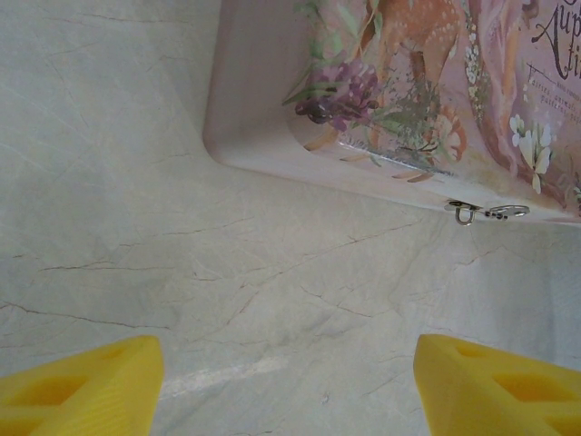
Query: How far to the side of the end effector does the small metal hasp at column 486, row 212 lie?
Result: Around 9.3 cm to the right.
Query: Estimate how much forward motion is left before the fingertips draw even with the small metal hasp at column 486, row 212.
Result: 8.1 cm ahead.
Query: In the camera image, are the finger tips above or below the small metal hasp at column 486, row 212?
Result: In the camera image, the finger tips are below the small metal hasp at column 486, row 212.
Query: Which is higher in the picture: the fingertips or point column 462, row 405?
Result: The fingertips are higher in the picture.
